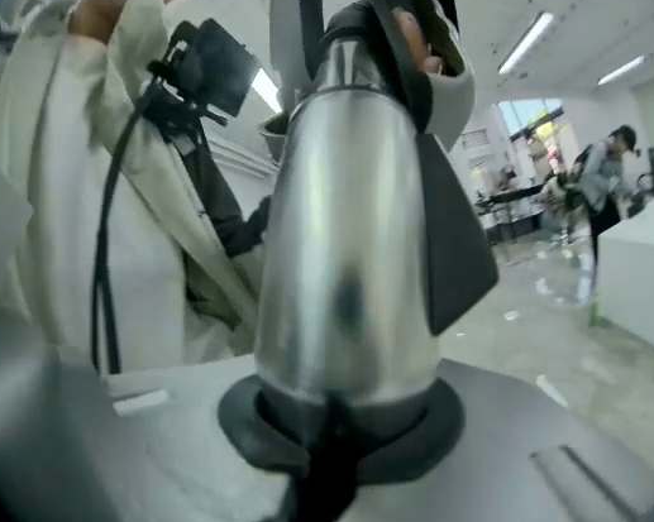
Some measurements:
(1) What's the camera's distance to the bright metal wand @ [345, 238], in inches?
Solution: The bright metal wand @ [345, 238] sits about 2.2 inches away.
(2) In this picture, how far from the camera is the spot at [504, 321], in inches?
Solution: The camera is 41.7 inches from the spot at [504, 321].
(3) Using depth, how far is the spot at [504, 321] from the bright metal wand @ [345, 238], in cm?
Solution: It's about 171.6 centimetres.
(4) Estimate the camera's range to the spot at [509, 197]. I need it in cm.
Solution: Roughly 215.0 centimetres.
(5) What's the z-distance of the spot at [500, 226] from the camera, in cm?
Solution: It's roughly 255.3 centimetres from the lens.
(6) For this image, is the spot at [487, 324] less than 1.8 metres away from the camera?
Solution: yes
